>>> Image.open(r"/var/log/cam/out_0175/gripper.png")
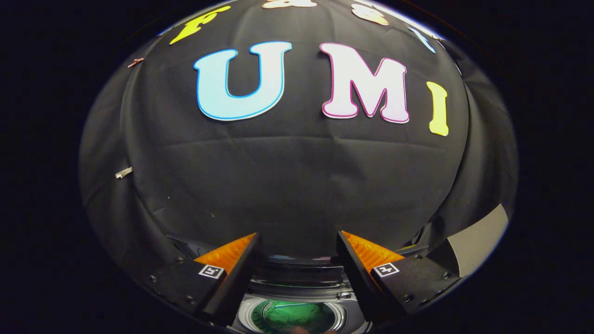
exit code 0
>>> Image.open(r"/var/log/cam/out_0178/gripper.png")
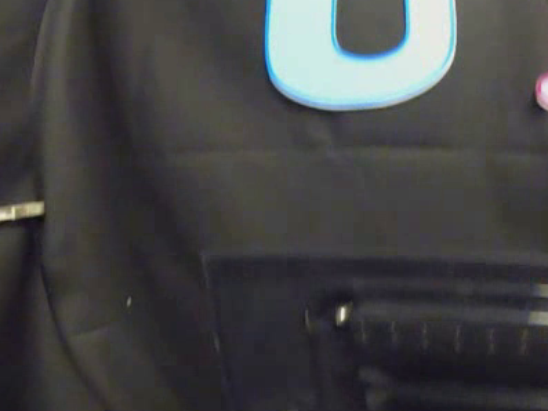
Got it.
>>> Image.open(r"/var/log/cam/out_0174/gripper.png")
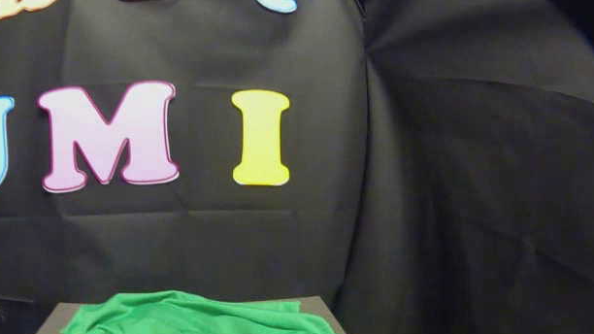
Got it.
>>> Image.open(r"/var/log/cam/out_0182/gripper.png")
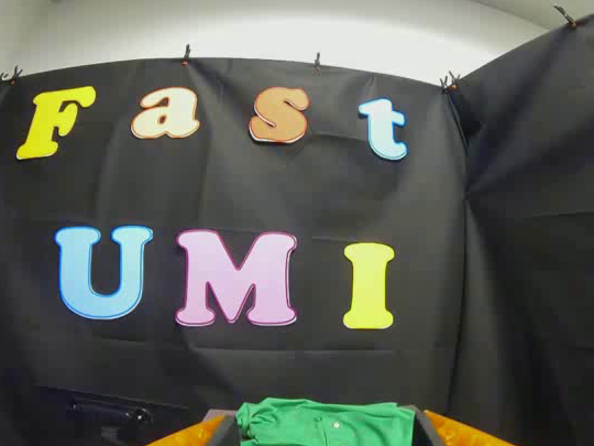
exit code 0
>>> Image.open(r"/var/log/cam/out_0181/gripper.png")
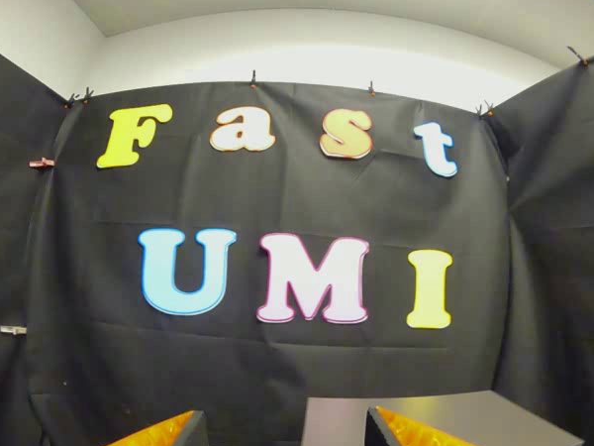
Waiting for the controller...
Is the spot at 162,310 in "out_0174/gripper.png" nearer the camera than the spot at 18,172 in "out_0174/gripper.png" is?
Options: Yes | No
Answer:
Yes
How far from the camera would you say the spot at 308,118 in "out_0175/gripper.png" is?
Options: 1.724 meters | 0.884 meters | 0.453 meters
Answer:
0.453 meters
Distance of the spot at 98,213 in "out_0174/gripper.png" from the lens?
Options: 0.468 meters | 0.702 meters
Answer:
0.702 meters
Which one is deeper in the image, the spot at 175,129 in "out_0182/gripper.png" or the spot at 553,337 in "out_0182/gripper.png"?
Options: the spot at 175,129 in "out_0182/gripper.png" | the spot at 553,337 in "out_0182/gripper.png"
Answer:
the spot at 175,129 in "out_0182/gripper.png"
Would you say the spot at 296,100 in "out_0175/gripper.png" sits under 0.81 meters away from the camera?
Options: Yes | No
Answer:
Yes
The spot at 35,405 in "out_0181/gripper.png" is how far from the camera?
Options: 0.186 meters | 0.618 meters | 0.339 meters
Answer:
0.618 meters
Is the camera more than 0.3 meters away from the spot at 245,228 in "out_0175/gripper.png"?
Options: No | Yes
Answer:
Yes
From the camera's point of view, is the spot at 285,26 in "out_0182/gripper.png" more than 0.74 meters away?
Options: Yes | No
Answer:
Yes
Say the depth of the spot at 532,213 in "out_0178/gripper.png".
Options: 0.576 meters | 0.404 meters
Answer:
0.576 meters
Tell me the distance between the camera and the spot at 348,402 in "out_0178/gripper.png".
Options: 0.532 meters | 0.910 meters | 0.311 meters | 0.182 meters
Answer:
0.311 meters
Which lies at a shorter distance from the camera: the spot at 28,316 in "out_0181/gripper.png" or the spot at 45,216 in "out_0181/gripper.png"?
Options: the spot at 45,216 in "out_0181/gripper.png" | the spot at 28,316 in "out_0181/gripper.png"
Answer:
the spot at 28,316 in "out_0181/gripper.png"
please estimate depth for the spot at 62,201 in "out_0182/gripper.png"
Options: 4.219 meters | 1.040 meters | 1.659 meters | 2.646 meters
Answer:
1.040 meters
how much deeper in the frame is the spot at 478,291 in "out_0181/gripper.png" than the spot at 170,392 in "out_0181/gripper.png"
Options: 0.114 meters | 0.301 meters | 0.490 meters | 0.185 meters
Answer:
0.185 meters
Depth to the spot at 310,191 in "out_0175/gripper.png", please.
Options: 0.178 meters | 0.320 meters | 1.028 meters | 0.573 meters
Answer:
0.573 meters
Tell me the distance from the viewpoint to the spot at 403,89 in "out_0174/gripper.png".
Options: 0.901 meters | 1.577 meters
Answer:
0.901 meters
